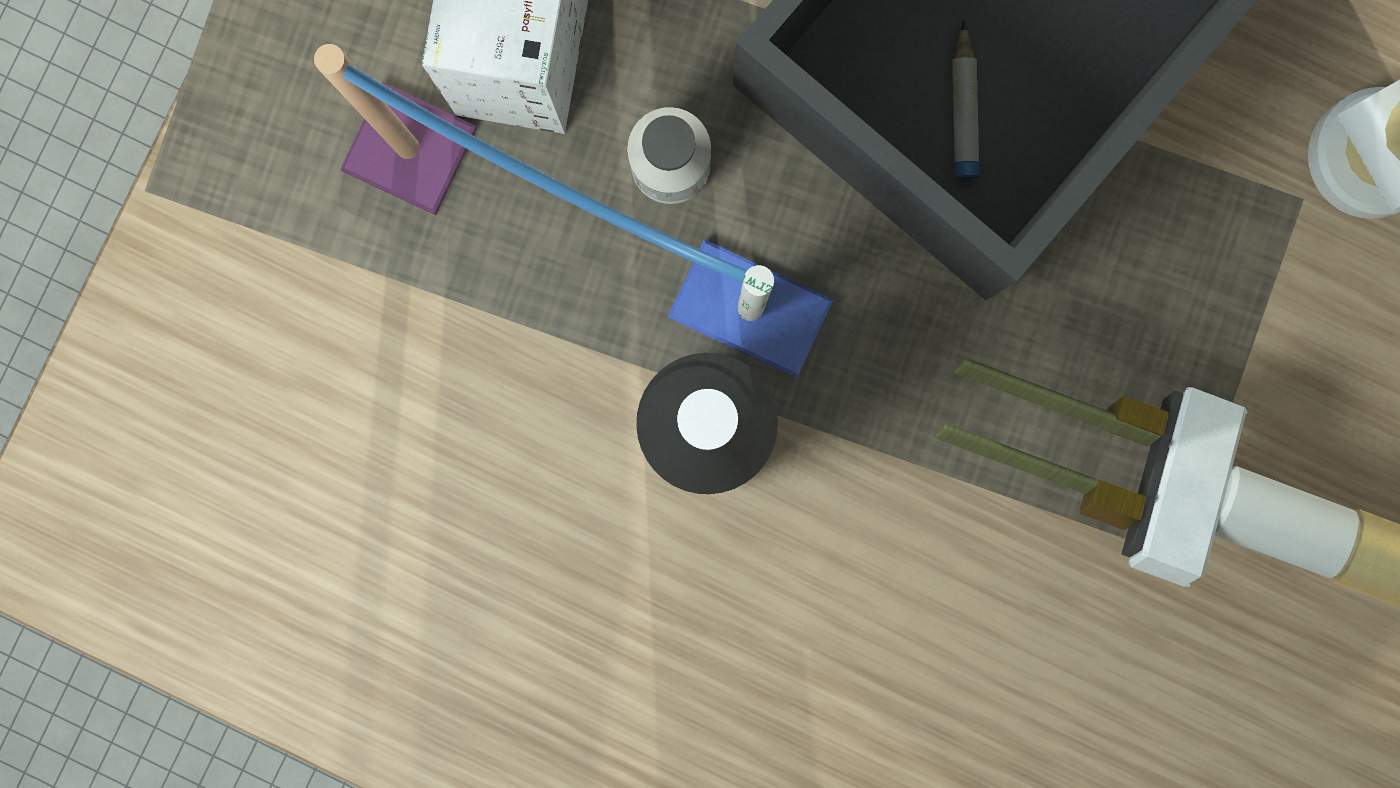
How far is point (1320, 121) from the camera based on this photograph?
1.716 metres

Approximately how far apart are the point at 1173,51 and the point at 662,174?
0.316 meters

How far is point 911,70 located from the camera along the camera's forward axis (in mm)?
1729

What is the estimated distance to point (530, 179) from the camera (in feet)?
4.851

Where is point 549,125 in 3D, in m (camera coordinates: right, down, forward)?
(-0.089, -0.159, 1.698)

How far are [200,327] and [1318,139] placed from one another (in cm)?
67.6

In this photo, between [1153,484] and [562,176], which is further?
[562,176]

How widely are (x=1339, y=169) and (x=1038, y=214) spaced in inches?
7.84

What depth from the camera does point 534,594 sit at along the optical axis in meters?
1.723

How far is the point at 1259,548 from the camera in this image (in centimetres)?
163.1

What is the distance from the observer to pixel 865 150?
1.560 m

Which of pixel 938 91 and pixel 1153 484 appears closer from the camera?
pixel 1153 484

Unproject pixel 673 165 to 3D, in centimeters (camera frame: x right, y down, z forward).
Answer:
(-1.5, -12.8, 161.4)

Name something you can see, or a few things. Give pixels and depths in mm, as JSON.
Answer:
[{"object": "marker", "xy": [965, 108], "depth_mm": 1713}]

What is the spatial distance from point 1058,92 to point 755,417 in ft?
1.134

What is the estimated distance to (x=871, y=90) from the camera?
1.728 metres

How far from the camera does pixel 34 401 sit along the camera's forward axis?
5.664ft
